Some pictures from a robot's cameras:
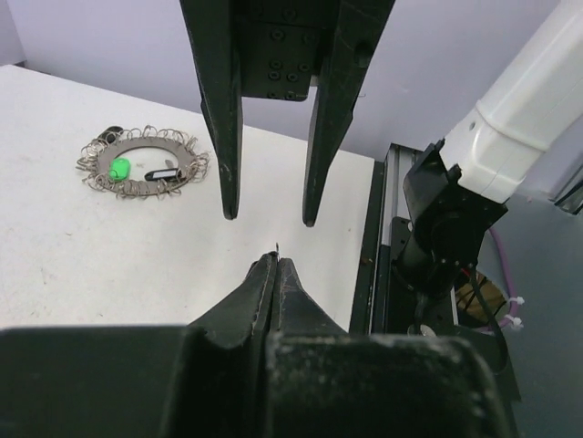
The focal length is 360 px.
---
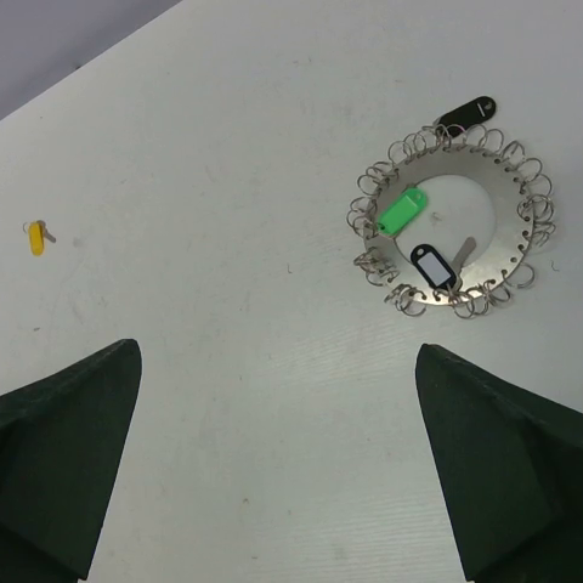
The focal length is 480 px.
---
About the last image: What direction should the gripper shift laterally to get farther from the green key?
left
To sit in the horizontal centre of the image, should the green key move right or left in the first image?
right
